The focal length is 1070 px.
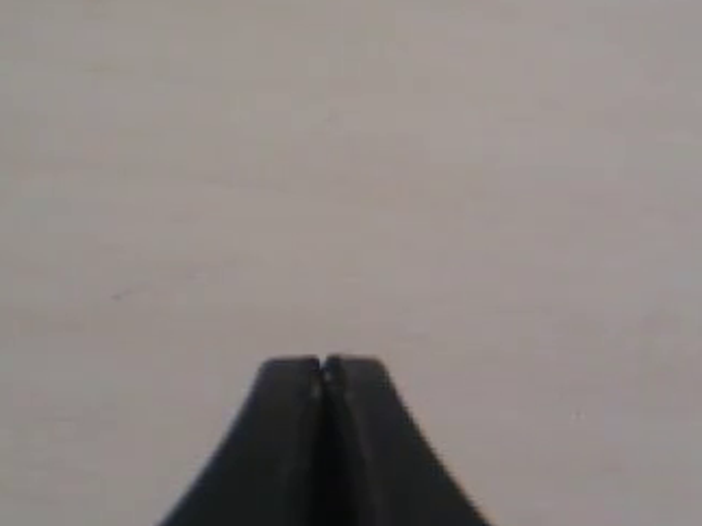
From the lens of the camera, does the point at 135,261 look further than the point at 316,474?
Yes

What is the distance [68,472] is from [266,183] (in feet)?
0.529

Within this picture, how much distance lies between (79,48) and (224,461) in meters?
0.440

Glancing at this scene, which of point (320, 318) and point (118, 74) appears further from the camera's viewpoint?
point (118, 74)

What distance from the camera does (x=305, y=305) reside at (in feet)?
1.317

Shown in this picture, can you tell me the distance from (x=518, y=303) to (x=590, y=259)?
48 mm

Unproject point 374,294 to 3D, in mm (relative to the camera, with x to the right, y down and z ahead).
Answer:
(9, 12, 413)

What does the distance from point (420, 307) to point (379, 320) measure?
0.019 meters

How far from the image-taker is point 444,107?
0.520 meters

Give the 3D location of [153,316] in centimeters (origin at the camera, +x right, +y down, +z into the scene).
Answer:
(-7.1, 1.9, 38.4)

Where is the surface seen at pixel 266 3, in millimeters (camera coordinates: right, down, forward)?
(-46, -140, 566)

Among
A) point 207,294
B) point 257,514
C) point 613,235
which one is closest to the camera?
point 257,514

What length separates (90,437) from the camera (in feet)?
1.123

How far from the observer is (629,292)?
441 millimetres

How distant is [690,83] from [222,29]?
9.98 inches

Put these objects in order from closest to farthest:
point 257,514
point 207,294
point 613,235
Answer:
1. point 257,514
2. point 207,294
3. point 613,235

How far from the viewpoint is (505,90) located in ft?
1.778

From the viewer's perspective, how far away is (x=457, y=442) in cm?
36.8

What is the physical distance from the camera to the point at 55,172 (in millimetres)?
431

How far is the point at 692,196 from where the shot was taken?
1.635ft

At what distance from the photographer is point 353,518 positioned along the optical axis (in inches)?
3.46

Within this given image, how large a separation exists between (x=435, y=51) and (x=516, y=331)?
20.3 cm

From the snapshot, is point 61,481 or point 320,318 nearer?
point 61,481
